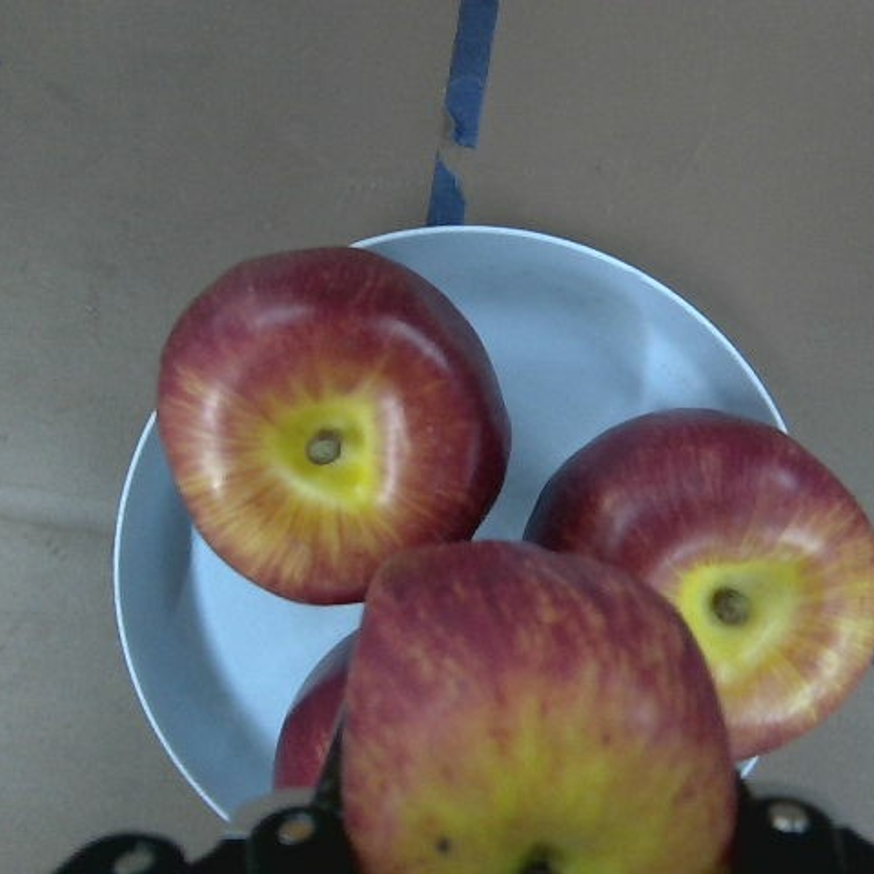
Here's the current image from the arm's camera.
How far up or down in the gripper frame must the TCP shift to be aligned with the plate at column 592, row 345 (m)? Tell me briefly. Go 0.077 m up.
What side-to-side motion aligns the claw with the plate at column 592, row 345 (m)? Tell me briefly. That's 0.025 m right.
how far from the paler apple at column 536, row 727 are the gripper tips right now
I need it in m. Tell me briefly. Something like 0.058 m.
fingertips to the plate at column 592, row 345, forward component along the tool axis only (m)? Tell me briefly. Approx. 0.072 m.
